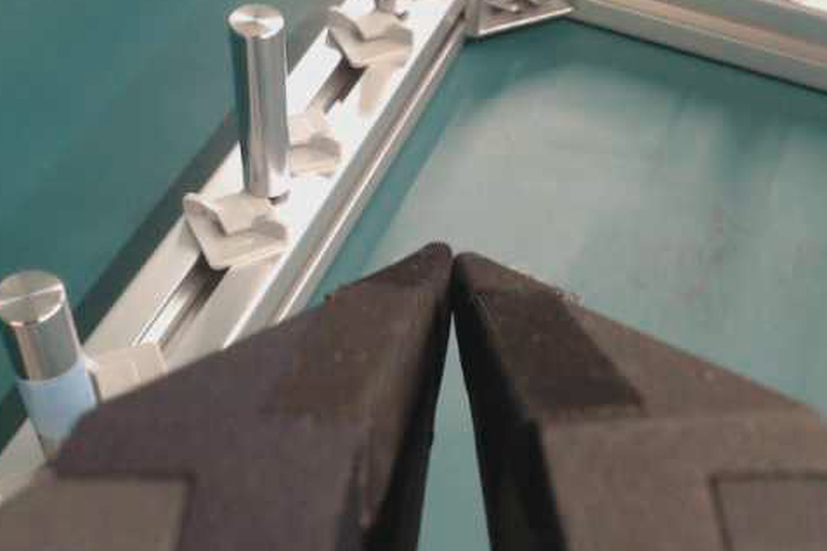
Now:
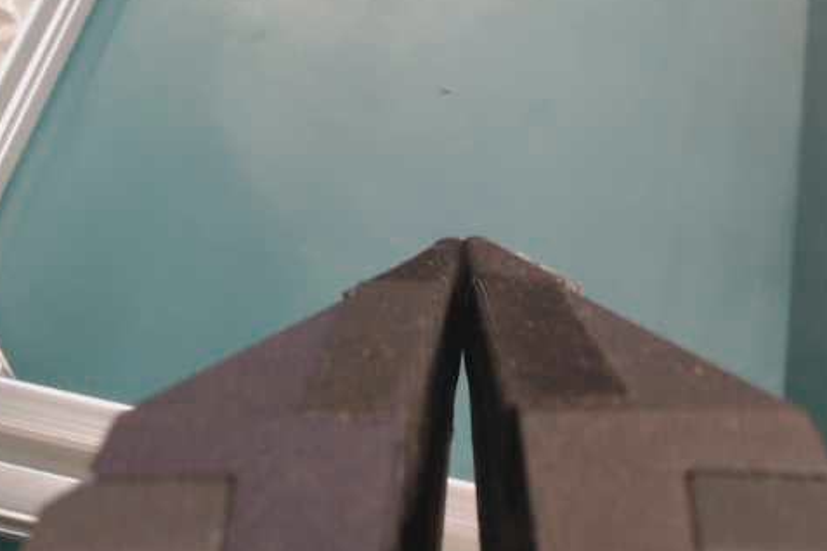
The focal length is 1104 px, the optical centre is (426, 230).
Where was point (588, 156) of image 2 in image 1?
out of view
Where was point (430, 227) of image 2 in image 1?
out of view
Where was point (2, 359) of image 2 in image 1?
out of view
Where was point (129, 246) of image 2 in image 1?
out of view
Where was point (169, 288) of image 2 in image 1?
out of view
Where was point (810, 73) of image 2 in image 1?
out of view
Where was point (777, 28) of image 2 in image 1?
out of view
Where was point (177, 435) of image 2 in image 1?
on the gripper
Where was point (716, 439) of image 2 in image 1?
on the gripper
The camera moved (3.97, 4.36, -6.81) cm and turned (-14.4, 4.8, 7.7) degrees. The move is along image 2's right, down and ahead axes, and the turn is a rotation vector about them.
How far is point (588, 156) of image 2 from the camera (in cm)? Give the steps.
Match in image 1: out of view, so can't triangulate
Depth: about 32.1 cm
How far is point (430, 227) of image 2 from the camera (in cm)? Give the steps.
Match in image 1: out of view, so can't triangulate
Depth: about 30.6 cm
